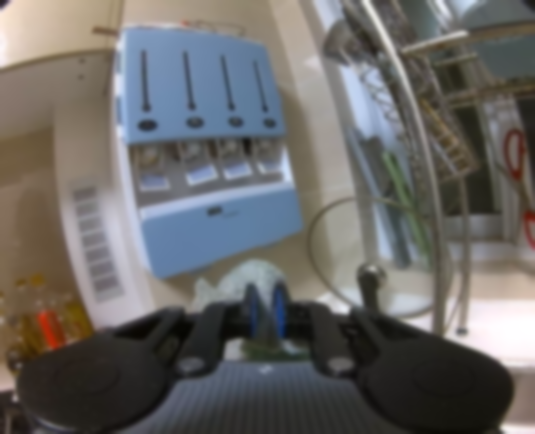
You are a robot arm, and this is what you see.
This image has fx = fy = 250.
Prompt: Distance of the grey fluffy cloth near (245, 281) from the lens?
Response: That's 12.8cm.

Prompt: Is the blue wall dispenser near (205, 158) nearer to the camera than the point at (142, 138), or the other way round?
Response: The point at (142, 138) is nearer the lens.

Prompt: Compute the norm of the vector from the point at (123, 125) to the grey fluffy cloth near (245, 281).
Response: approx 31.4cm

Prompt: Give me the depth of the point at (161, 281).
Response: 39.7cm or so.

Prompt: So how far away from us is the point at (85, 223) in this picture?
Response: About 50.0cm.

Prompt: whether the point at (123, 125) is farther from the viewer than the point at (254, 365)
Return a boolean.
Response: true

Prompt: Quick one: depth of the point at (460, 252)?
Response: About 46.0cm.

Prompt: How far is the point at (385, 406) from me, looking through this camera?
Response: Close to 3.8cm.

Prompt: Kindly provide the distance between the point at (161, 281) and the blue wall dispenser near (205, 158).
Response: approx 22.1cm

